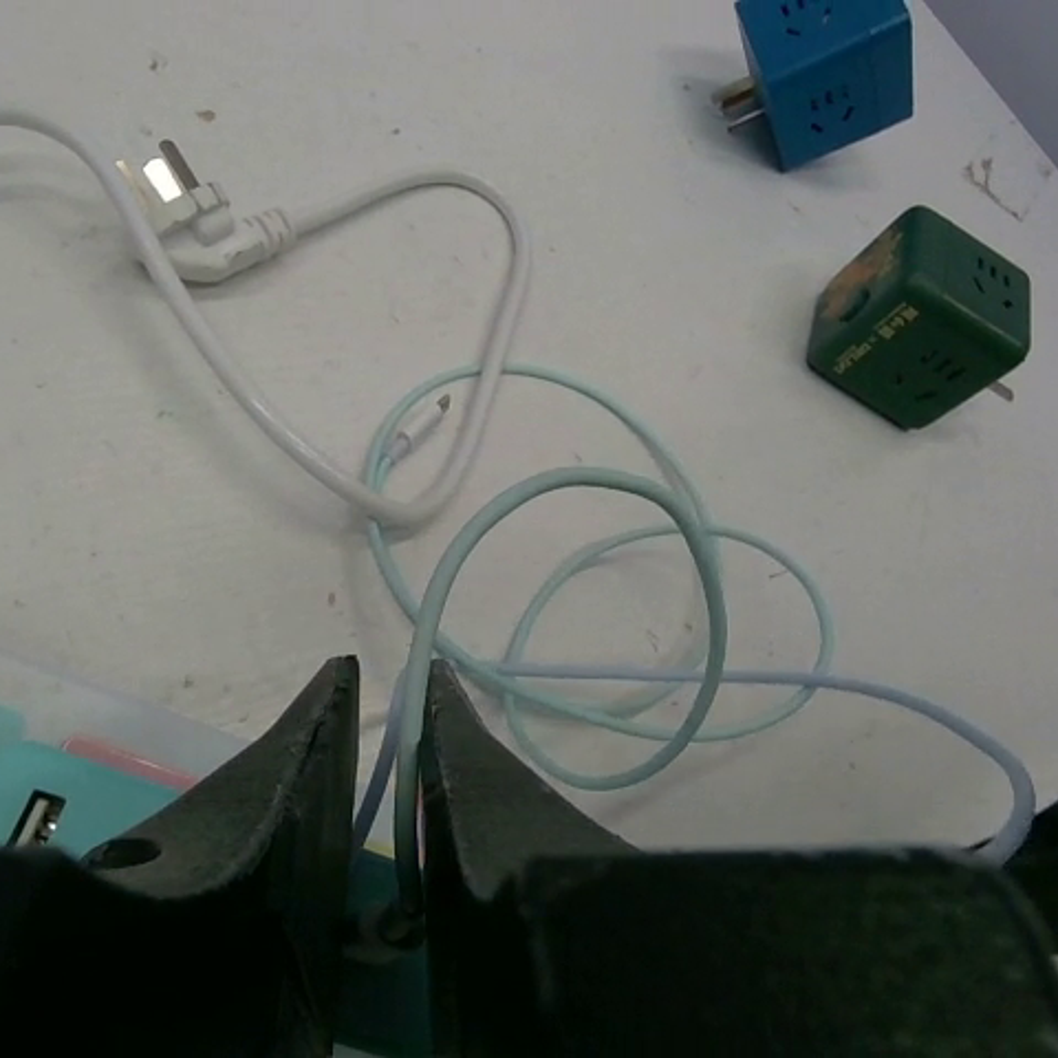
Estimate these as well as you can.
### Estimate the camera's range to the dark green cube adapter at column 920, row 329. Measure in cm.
The dark green cube adapter at column 920, row 329 has a depth from the camera of 31.7 centimeters.

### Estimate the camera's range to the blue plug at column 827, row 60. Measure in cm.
The blue plug at column 827, row 60 has a depth from the camera of 36.1 centimeters.

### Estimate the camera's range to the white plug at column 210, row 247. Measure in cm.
The white plug at column 210, row 247 has a depth from the camera of 25.0 centimeters.

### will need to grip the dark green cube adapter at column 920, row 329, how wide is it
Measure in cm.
Measured across, the dark green cube adapter at column 920, row 329 comes to 7.5 centimeters.

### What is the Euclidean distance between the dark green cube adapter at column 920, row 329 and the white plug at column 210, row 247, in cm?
The dark green cube adapter at column 920, row 329 and the white plug at column 210, row 247 sit about 25.5 centimeters from each other.

